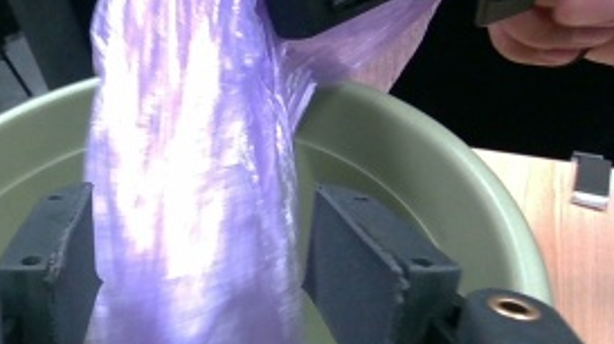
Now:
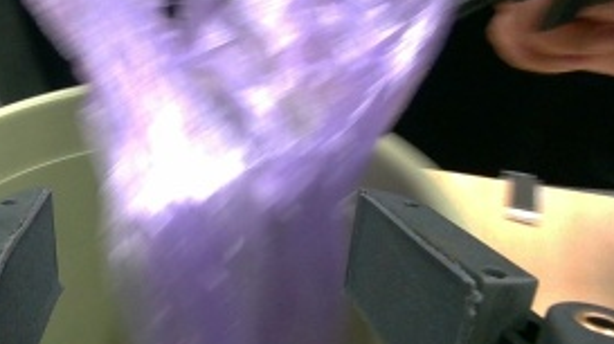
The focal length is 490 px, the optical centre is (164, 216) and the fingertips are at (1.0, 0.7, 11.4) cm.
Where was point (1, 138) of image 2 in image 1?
[46, 123]
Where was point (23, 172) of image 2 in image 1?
[67, 155]
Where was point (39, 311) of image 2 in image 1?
[87, 301]
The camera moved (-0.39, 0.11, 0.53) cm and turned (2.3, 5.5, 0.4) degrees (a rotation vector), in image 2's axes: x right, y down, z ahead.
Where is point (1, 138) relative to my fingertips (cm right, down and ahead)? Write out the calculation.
In image 1: (46, 123)
Lens distortion: small
Corrected for the turn = (46, 123) rotated by (-2.3, -5.5, -0.4) degrees = (-5, 142)
Parallax in x = -5 − 1 = -6 px, too small to triangulate
Estimated depth ≈ 21.9 cm
Right of the camera = (x − centre x) × depth / focal length = (1 − 164) × 21.9 / 490 = -7.3 cm
Down from the camera = (y − centre y) × depth / focal length = (138 − 216) × 21.9 / 490 = -3.5 cm
Offset = (right, down, depth) − fingertips = (-7.3, -3.5, 21.9) − (1.0, 0.7, 11.4) = (-8.3, -4.2, 10.5) cm
Between the fingers? no
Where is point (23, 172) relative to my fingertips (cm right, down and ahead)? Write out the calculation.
In image 1: (67, 155)
Lens distortion: small
Corrected for the turn = (67, 155) rotated by (-2.3, -5.5, -0.4) degrees = (17, 175)
Parallax in x = 17 − 23 = -6 px, too small to triangulate
Estimated depth ≈ 23.1 cm
Right of the camera = (x − centre x) × depth / focal length = (23 − 164) × 23.1 / 490 = -6.6 cm
Down from the camera = (y − centre y) × depth / focal length = (172 − 216) × 23.1 / 490 = -2.1 cm
Offset = (right, down, depth) − fingertips = (-6.6, -2.1, 23.1) − (1.0, 0.7, 11.4) = (-7.6, -2.8, 11.7) cm
Between the fingers? no
